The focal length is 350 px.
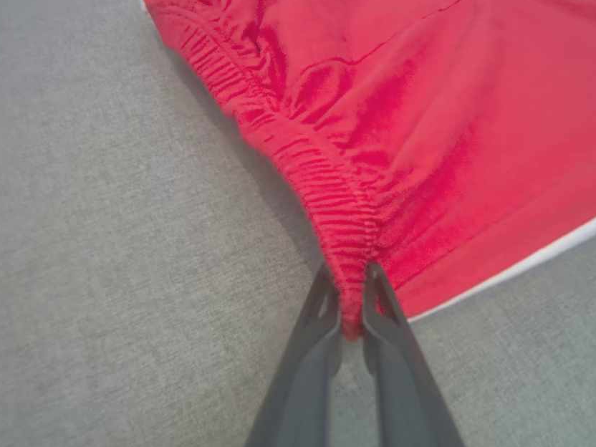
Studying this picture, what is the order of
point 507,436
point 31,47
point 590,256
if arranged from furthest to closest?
point 31,47, point 590,256, point 507,436

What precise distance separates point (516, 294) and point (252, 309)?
106 millimetres

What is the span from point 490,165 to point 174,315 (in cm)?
13.8

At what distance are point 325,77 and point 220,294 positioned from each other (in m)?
0.096

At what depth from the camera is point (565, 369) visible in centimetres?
12.5

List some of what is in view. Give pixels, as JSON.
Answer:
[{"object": "gathered waistband", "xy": [300, 152]}]

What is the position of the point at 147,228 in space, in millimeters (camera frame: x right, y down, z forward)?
(-56, 2, 144)

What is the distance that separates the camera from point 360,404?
118 mm

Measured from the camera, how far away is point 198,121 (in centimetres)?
16.8

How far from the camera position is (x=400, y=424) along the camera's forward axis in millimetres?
58

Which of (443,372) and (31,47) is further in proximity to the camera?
(31,47)

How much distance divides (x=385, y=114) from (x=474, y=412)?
122 millimetres

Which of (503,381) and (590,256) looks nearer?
(503,381)

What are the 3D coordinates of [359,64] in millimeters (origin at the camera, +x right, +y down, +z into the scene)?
(29, -74, 163)

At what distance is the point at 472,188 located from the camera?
137mm

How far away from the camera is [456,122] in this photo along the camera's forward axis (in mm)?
146

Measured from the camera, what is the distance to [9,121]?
170mm

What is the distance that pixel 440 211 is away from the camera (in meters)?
0.131
